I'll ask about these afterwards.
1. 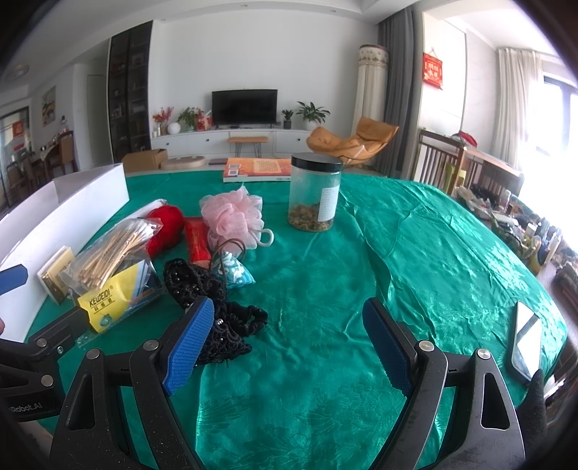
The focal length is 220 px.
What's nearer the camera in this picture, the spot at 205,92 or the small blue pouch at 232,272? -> small blue pouch at 232,272
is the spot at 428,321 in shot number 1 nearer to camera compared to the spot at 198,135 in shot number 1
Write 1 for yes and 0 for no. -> 1
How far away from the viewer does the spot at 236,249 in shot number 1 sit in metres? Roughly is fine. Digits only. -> 0.28
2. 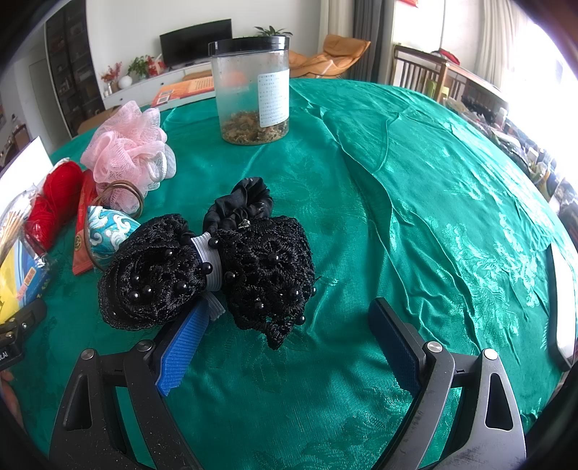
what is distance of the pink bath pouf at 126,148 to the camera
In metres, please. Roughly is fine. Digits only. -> 0.13
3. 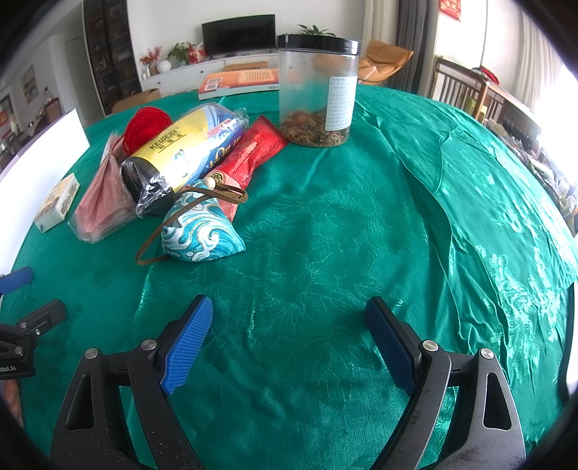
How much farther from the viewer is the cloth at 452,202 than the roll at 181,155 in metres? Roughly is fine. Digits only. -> 0.03
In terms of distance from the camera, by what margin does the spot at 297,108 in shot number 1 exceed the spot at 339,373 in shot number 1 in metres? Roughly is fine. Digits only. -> 2.38
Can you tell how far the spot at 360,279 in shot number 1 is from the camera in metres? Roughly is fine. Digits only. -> 0.28
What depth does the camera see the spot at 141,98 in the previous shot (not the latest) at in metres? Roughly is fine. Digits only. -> 1.88
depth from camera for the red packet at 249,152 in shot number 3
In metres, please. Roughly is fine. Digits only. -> 0.17
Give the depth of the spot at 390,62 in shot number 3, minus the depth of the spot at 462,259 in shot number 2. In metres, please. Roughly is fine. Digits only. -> 1.23
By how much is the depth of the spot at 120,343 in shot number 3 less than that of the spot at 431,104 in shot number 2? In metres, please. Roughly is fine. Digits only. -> 0.31
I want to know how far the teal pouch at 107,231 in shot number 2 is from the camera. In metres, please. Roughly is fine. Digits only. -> 0.11
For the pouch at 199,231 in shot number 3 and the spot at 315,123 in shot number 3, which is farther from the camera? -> spot at 315,123 in shot number 3
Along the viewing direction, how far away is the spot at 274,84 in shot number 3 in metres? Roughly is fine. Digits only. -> 0.35
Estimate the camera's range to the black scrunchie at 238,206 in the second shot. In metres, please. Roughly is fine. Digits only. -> 0.12
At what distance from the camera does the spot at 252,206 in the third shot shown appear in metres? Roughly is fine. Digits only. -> 0.16
